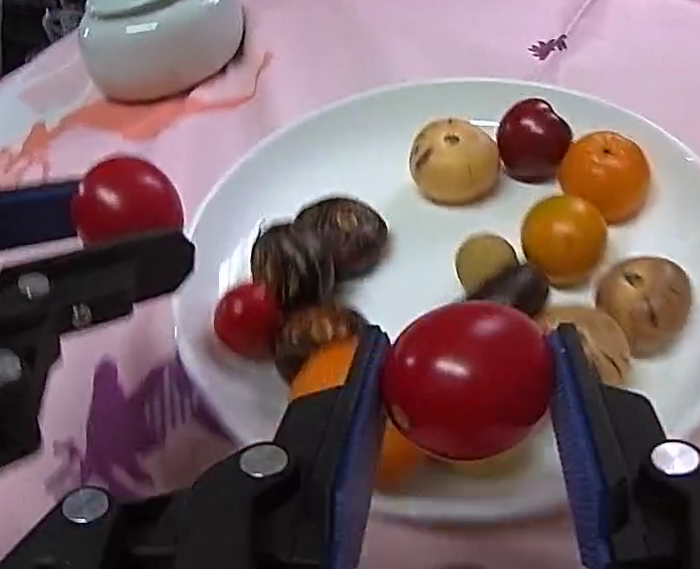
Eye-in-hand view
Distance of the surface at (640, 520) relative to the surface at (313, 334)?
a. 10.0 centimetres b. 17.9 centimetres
b.
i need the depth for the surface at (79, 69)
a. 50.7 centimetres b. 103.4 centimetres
a.
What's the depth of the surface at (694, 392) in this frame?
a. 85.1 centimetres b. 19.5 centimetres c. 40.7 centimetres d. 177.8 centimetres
b.
